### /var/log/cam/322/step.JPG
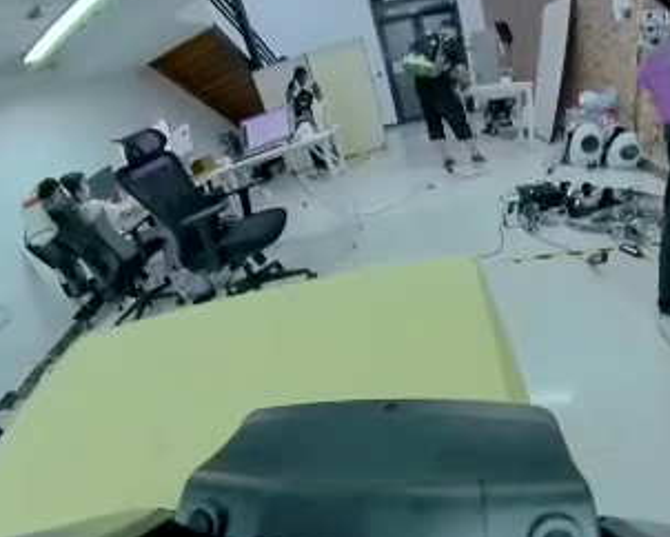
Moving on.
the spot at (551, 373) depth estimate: 1.04 m.
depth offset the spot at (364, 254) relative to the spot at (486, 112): -2.66 m.
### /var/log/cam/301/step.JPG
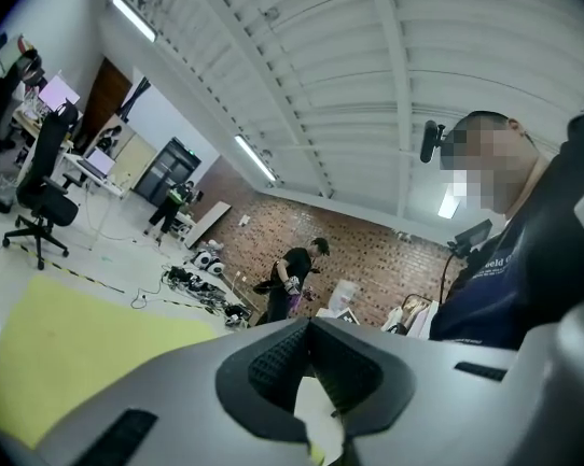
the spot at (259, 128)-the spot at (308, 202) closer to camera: The spot at (259, 128).
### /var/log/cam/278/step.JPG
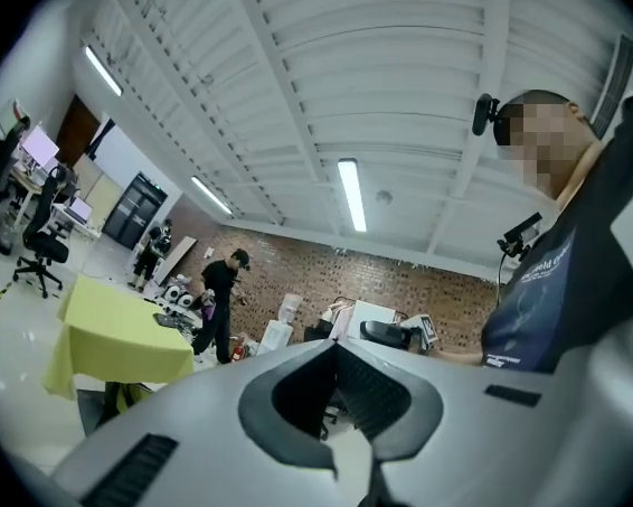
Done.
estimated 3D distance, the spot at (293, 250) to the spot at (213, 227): 3.21 m.
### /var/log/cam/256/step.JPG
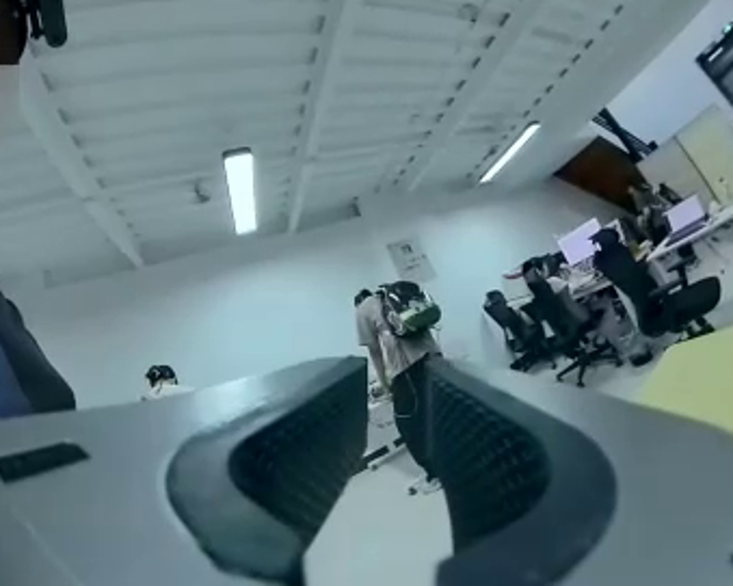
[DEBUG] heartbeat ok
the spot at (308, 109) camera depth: 2.18 m.
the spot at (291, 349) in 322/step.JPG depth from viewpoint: 0.28 m.
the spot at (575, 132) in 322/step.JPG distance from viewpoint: 2.68 m.
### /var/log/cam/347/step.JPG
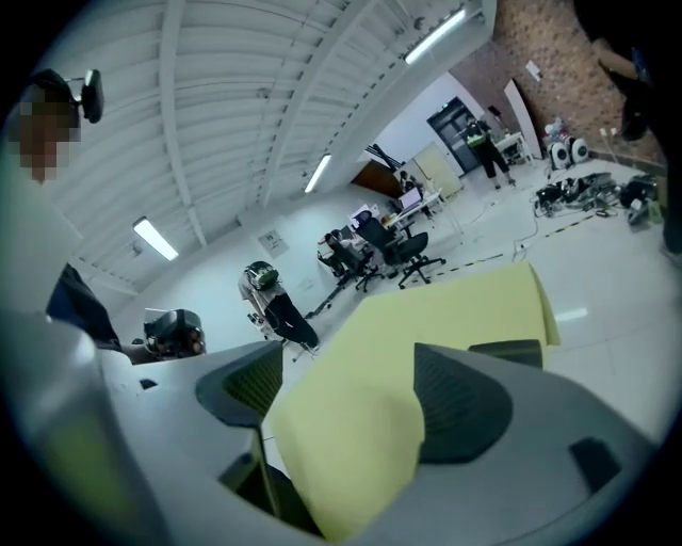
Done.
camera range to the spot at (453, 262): 1.75 m.
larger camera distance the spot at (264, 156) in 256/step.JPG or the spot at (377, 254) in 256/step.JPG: The spot at (377, 254) in 256/step.JPG.
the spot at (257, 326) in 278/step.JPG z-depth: 3.04 m.
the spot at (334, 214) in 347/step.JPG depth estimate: 4.89 m.
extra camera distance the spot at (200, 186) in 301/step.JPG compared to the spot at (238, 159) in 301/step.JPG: 3.59 m.
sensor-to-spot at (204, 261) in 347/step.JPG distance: 2.80 m.
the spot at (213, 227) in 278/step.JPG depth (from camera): 4.99 m.
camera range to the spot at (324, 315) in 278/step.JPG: 2.33 m.
